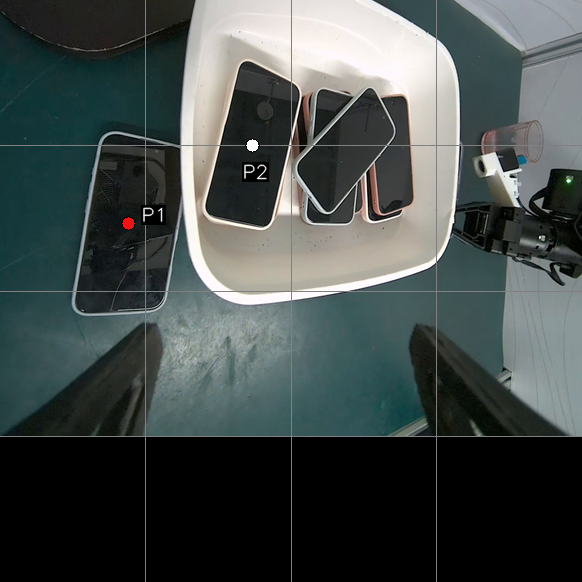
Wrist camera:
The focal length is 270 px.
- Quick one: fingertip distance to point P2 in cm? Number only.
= 19.2
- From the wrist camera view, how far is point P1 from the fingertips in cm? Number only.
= 20.5
